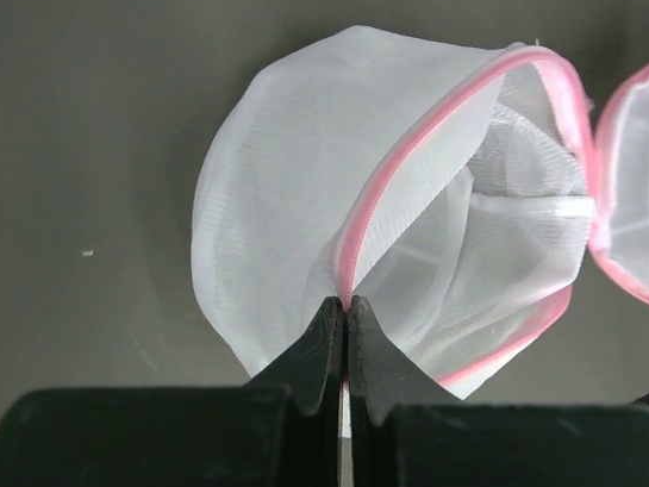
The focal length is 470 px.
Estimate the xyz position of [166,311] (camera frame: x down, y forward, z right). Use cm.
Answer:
(3.3, 22.8, -7.7)

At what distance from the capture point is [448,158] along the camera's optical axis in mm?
161

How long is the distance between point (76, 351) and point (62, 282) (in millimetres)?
33

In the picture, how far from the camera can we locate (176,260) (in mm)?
225

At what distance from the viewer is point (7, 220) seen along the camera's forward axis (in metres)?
0.196

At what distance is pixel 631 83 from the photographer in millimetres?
242

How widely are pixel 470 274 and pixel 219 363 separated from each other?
135mm

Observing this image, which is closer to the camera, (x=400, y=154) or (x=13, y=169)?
(x=400, y=154)

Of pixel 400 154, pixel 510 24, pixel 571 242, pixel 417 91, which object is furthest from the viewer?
pixel 510 24

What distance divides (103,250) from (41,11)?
0.098 m

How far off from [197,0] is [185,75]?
3.2cm

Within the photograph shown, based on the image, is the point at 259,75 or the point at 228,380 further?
the point at 228,380

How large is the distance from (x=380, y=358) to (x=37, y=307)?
0.178m

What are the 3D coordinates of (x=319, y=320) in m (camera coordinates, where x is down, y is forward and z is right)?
(0.020, 0.118, -0.001)

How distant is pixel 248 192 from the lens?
0.638 ft

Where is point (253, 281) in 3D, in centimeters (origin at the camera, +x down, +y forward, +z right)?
(1.5, 19.0, -2.9)

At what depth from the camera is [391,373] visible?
0.084 m

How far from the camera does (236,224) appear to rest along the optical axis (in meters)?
0.194

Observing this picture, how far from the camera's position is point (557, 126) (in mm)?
203

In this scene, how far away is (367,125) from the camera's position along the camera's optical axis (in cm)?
18.4

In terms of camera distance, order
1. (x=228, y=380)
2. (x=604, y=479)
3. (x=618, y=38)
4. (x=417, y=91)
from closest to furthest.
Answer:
(x=604, y=479) → (x=417, y=91) → (x=228, y=380) → (x=618, y=38)

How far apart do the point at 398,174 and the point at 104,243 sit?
13.7cm

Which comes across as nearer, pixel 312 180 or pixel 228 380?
pixel 312 180
